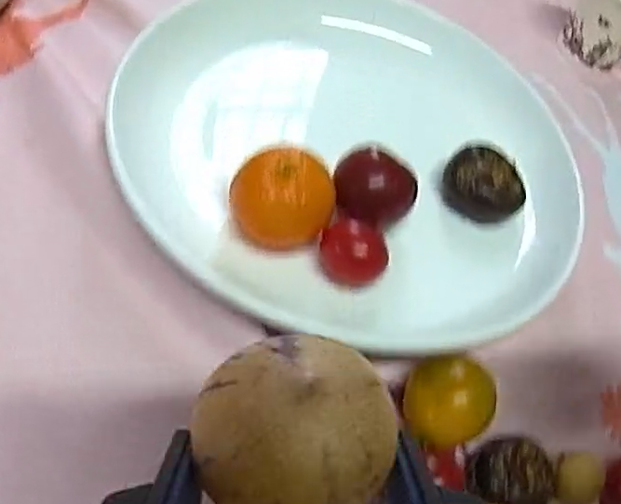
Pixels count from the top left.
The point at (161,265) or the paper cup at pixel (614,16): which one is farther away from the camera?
the paper cup at pixel (614,16)
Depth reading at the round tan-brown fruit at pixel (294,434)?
0.100 m
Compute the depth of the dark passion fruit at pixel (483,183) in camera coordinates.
0.283 m
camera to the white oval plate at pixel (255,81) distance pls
0.318 m
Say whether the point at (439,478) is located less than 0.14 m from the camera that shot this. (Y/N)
N
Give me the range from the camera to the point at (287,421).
0.101 m
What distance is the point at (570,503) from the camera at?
0.223 m
